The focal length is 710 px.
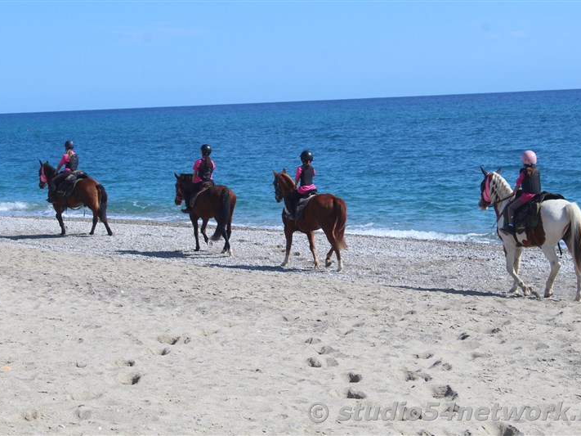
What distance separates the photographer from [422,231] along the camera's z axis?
22121 mm

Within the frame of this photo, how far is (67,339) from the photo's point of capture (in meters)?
9.28

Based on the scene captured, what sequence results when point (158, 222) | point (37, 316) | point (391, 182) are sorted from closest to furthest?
1. point (37, 316)
2. point (158, 222)
3. point (391, 182)

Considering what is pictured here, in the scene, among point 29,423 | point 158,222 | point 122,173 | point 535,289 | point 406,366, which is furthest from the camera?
point 122,173

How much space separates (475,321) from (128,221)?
17.5 m

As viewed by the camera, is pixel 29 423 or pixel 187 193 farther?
pixel 187 193

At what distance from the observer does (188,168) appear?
159 feet

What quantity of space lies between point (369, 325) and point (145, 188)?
2753 centimetres

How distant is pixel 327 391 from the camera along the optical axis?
7341mm

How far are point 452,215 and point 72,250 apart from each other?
1331cm

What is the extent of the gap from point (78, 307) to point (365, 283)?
5.16 m

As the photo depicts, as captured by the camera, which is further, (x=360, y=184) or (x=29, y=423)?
(x=360, y=184)

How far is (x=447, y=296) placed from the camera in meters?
11.8

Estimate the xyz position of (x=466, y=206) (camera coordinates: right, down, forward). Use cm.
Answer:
(653, -43, 2632)

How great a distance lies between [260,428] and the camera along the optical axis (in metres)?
6.44

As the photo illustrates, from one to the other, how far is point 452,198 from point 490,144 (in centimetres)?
2607

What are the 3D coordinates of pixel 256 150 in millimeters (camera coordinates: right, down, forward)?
(-2721, -5443, 57461)

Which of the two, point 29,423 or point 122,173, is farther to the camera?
point 122,173

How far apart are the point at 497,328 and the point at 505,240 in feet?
9.77

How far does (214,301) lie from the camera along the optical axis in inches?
447

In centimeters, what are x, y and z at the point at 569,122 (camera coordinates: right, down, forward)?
(2711, -927, 6870)

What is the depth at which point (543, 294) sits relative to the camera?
39.5 feet

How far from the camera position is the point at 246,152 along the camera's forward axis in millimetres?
56209
